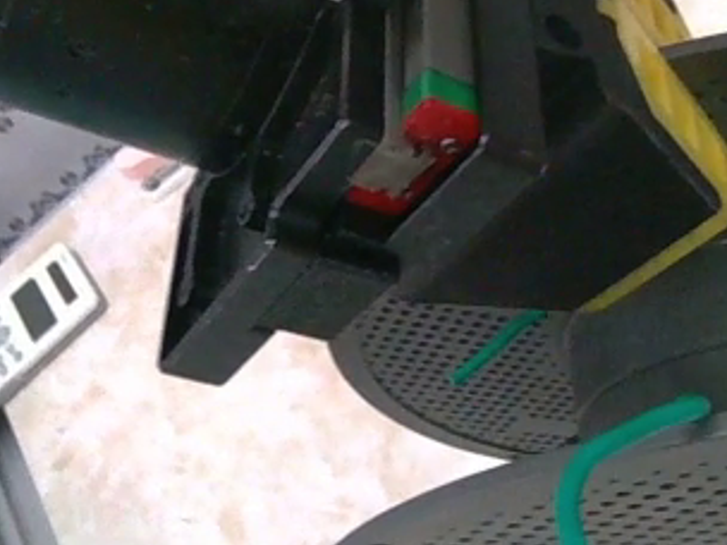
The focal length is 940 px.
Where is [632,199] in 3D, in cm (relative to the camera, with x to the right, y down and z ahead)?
(4.1, -1.1, 14.0)

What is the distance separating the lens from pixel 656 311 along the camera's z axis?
0.630ft

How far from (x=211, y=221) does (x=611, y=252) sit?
0.06 metres

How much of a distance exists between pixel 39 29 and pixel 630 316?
13.1 cm

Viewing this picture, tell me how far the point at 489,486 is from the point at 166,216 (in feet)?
1.88

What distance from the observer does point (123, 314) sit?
2.167 feet

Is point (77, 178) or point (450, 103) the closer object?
point (450, 103)

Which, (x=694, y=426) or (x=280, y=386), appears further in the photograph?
(x=280, y=386)

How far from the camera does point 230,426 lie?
0.57 m

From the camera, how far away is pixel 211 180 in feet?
0.47

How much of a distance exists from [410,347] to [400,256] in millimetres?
104

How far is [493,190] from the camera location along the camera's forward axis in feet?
0.35

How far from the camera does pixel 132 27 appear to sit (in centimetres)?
11.6

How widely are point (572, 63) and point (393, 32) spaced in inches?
1.12

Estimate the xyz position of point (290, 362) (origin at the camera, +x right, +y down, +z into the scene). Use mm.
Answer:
(-43, 54, 574)

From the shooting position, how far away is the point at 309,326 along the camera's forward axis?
12.8 centimetres

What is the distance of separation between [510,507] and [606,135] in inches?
2.44

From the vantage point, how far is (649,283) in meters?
0.19

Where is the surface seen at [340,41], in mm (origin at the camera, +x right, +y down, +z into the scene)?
(-3, -27, 111)

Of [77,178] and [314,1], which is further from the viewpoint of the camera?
[77,178]

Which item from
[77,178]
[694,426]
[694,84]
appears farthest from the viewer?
[77,178]

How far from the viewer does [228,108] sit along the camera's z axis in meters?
0.13

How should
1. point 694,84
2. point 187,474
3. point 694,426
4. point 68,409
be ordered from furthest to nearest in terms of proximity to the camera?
point 68,409
point 187,474
point 694,84
point 694,426
